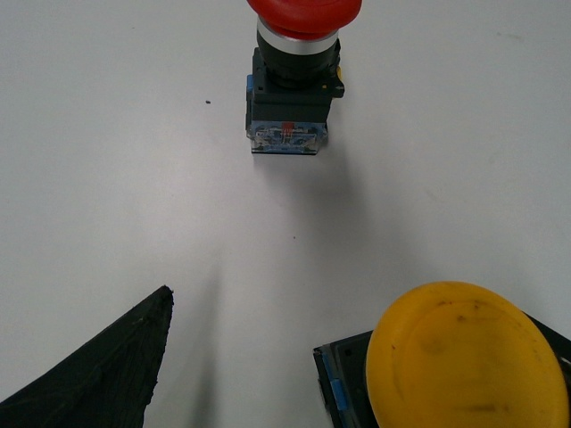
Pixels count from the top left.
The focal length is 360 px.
What is the forward (approach-axis) distance from the jaw tips to the red button near [293, 75] in cm? Leave out the unit.
=> 5.8
So is the yellow button near [465, 358] left of the fingers, or right of them?
=> right
what sideways move puts the gripper in line with the red button near [293, 75] in cm? Leave out the unit. Positive means left.
=> 0.6
Could you estimate how far the yellow button near [465, 358] is from the camera in cm? Leave out the unit.
=> 6.4
Give the up/down error between the gripper's forward axis and the red button near [293, 75], measured in the wrist camera view. In cm, please. Leave out the unit. Count up as positive.
=> 5.1
